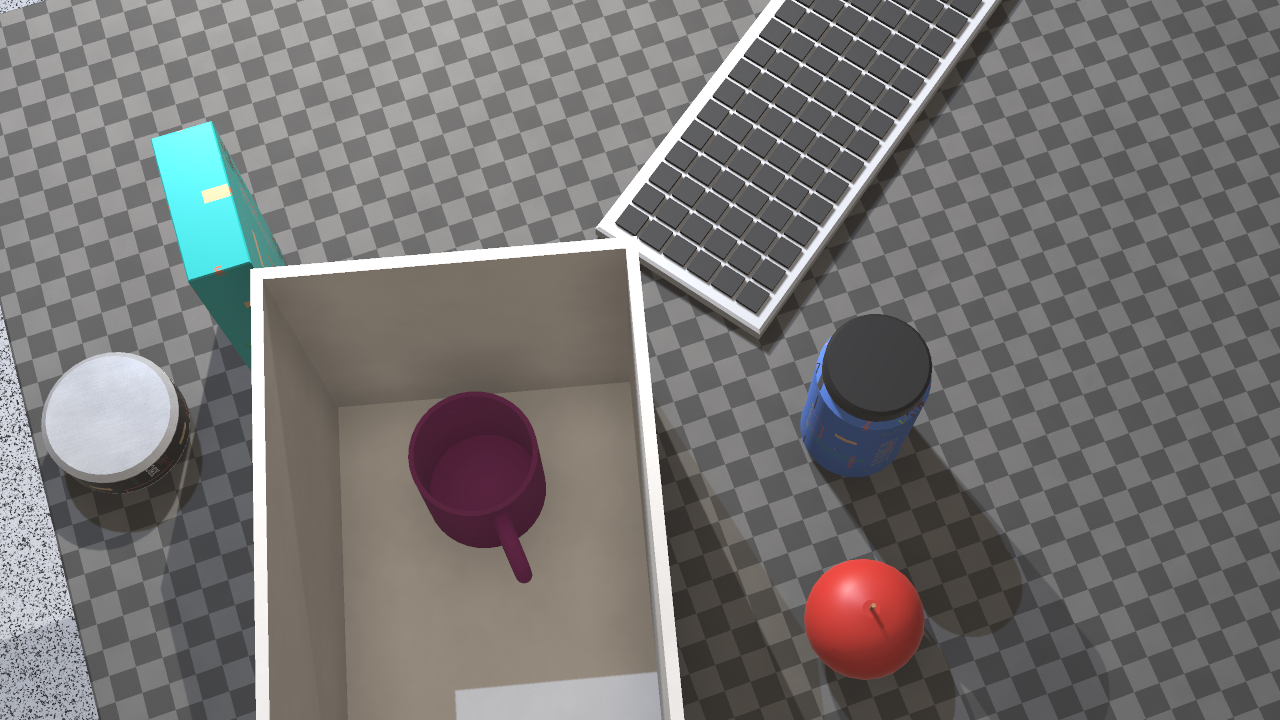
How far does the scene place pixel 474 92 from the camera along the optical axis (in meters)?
1.121

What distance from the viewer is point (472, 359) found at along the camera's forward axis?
0.981m

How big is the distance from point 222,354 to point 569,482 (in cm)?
24.3

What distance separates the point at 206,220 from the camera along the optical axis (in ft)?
2.911

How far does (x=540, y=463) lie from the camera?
97.1cm

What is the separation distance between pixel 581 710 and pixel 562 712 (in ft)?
0.038

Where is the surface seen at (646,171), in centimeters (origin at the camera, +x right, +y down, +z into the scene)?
(0.4, -12.5, 108.5)

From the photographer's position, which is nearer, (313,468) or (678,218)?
(313,468)

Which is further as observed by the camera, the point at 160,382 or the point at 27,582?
the point at 27,582

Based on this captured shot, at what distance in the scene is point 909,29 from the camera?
1.116 metres

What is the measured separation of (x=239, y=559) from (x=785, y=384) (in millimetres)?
361

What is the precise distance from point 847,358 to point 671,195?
0.706ft

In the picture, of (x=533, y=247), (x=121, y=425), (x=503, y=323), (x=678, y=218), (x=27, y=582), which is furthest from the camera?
(x=27, y=582)

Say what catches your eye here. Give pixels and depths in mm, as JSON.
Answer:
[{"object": "jar", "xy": [865, 395], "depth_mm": 912}, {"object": "mug", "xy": [480, 472], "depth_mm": 1024}]

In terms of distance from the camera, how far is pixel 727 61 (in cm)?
111.2

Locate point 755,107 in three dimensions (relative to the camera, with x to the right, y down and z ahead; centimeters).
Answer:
(7.8, -17.0, 109.7)

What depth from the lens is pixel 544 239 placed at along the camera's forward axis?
108.4 cm

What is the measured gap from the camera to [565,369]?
1.014m
